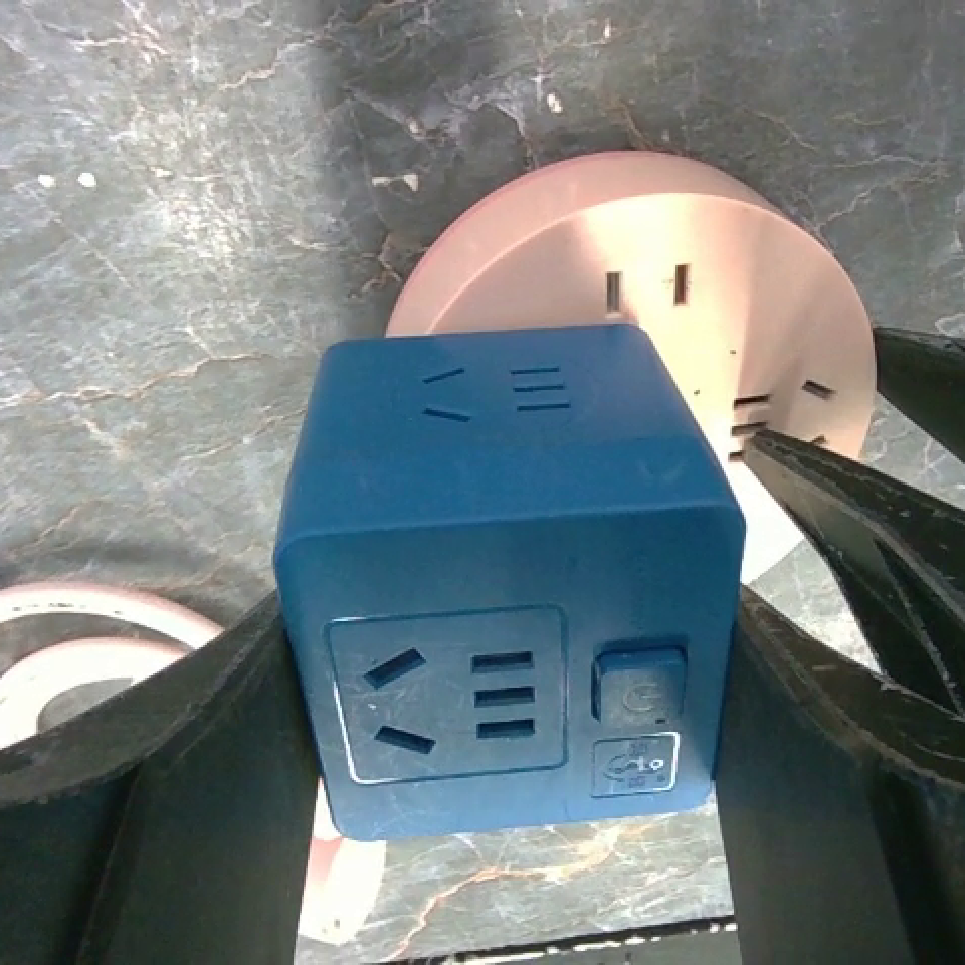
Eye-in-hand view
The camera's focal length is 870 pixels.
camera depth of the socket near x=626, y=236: 0.150 m
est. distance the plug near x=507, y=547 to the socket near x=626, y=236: 0.070 m
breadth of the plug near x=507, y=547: 0.058 m
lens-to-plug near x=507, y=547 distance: 0.106 m
